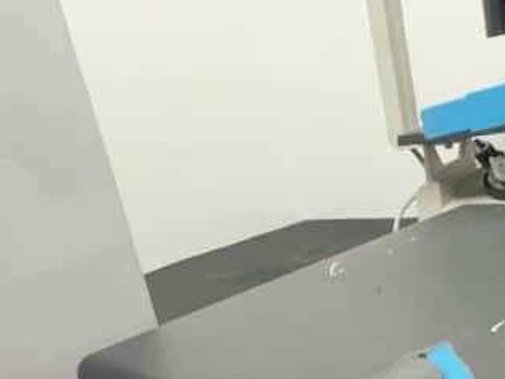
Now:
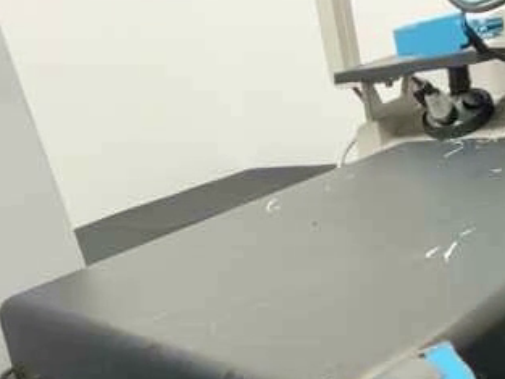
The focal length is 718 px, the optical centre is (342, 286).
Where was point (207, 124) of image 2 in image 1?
[267, 178]
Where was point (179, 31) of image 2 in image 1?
[244, 90]
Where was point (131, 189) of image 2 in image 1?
[193, 240]
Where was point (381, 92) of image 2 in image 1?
[441, 154]
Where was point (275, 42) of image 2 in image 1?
[335, 101]
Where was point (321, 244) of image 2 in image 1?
[386, 311]
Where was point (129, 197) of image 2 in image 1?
[191, 247]
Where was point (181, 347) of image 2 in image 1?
out of view
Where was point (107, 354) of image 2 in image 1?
out of view
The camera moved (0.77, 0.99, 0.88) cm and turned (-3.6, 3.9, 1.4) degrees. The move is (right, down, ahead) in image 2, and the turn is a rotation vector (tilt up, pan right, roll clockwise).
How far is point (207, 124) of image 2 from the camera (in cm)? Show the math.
In image 1: (267, 178)
Lens distortion: small
With the camera's turn undone = (267, 178) rotated by (3.6, -3.9, -1.4) degrees = (213, 133)
Parallax in y = 133 - 124 = 9 px, too small to triangulate
Depth ≈ 115.9 cm
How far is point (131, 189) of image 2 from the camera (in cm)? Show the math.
In image 1: (193, 240)
Lens distortion: small
With the camera's turn undone = (193, 240) rotated by (3.6, -3.9, -1.4) degrees = (138, 198)
Parallax in y = 198 - 189 = 9 px, too small to triangulate
Depth ≈ 108.4 cm
